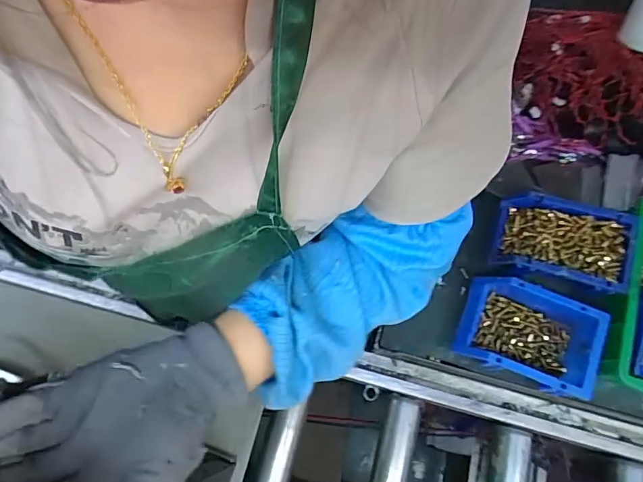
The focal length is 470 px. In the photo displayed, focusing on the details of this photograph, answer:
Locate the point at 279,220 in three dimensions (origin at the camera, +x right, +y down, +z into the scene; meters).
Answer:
(-0.023, -0.011, 0.260)

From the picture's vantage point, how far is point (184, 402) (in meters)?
0.283

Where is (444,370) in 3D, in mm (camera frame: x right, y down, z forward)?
(163, 172, 624)

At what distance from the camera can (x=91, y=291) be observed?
0.685 meters

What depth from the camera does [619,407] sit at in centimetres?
59.9

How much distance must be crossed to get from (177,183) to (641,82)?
69.5 centimetres

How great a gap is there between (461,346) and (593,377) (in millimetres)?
146

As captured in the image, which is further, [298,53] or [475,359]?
[475,359]

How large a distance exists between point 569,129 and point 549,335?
0.288m

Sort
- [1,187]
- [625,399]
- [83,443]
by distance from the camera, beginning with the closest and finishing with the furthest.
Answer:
[1,187] → [83,443] → [625,399]

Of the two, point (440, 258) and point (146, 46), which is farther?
point (440, 258)

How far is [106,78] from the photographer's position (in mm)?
210

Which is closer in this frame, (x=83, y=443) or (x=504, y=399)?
(x=83, y=443)

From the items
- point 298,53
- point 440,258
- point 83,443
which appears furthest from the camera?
point 440,258

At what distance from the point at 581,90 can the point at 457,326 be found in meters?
0.367

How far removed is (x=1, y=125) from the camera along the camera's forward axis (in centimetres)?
22.1

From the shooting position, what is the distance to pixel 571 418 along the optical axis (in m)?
0.615

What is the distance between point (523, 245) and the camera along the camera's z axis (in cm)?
60.9

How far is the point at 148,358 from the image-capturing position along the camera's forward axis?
0.299 metres

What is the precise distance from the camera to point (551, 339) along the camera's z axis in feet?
2.014

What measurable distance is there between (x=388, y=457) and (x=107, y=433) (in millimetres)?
433

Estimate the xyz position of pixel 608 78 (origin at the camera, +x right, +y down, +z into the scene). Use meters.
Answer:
(0.396, -0.224, 0.650)

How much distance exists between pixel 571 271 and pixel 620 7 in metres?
0.478
